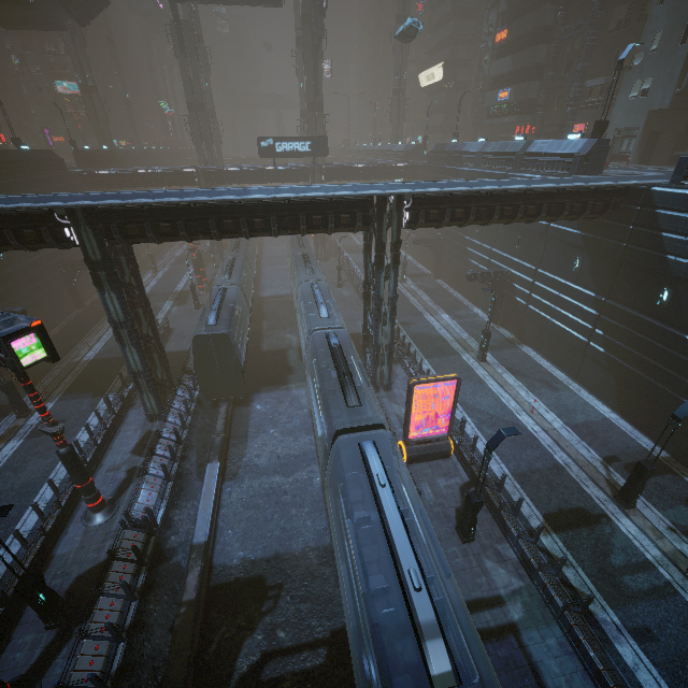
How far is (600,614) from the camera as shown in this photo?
11.7 m

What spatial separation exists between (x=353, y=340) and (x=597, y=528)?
18970mm

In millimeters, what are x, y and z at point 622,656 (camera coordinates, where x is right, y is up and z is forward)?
(8686, -9724, 10711)

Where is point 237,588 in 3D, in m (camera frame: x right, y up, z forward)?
(-4.20, -9.60, 13.50)

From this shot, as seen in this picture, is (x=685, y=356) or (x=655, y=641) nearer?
(x=655, y=641)

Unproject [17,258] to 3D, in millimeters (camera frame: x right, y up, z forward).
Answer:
(-26541, 6952, 27984)

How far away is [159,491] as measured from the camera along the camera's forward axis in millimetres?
15797

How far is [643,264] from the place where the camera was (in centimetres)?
1778

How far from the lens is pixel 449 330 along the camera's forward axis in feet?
97.3

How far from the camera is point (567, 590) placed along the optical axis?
40.4ft

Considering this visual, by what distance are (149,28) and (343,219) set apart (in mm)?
99906

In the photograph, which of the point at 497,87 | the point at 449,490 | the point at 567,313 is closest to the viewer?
the point at 449,490

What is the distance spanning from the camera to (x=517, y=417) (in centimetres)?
2012

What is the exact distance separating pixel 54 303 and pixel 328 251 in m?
34.0

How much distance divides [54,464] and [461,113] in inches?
2816

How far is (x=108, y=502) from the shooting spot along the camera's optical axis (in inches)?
605

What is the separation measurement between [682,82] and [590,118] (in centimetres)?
766

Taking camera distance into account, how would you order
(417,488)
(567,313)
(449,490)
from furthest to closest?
(567,313)
(449,490)
(417,488)

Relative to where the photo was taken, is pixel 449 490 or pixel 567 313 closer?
pixel 449 490

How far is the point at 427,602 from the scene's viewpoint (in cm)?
750

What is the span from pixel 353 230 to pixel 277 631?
1697 centimetres

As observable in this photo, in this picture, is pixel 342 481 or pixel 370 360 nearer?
pixel 342 481

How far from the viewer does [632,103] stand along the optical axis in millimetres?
29500
